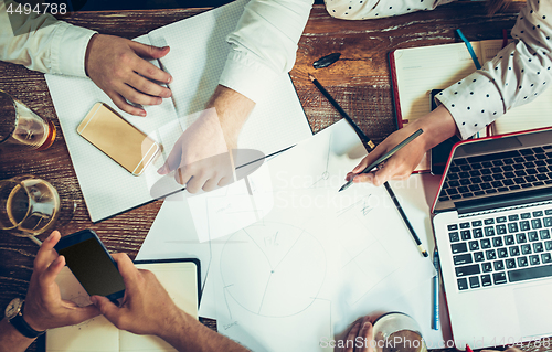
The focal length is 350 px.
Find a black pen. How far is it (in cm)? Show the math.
Location: (384, 157)
Opposite edges: (338, 191), (422, 130)
Apparent size = sqrt((422 - 338)^2 + (191 - 130)^2) = 104 px
Real size: about 15.0 cm
Distance = focal length * real size / apparent size = 350 * 15.0 / 104 = 50.5 cm
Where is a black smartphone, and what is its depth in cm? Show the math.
Location: (442, 147)
Opposite edges: (438, 89), (441, 173)
Apparent size = sqrt((441 - 438)^2 + (173 - 89)^2) = 84 px
Real size: about 13.3 cm
Distance = focal length * real size / apparent size = 350 * 13.3 / 84 = 55.4 cm
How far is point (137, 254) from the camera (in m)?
0.554
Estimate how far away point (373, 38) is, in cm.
57.4
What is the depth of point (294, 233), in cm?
55.1
